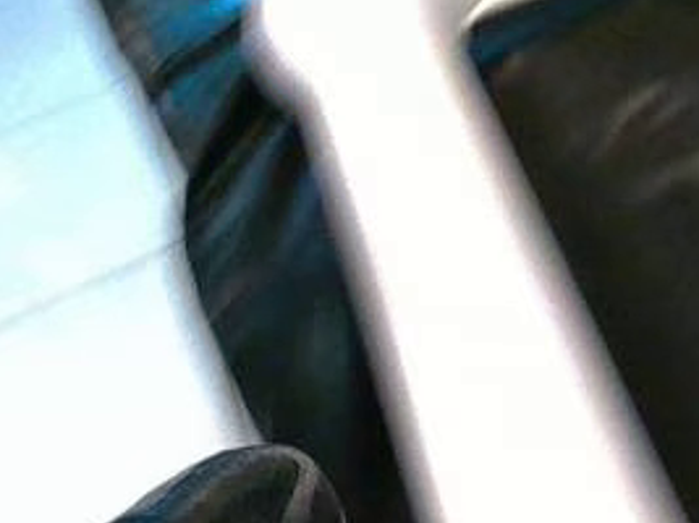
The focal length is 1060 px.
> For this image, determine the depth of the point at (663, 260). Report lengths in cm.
around 25.3 cm
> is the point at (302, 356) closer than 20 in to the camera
yep
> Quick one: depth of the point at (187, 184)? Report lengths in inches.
around 13.2 in
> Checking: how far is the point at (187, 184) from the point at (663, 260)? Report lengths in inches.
around 5.9 in
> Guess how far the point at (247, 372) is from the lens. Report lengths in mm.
around 268 mm
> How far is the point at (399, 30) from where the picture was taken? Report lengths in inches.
around 10.4 in
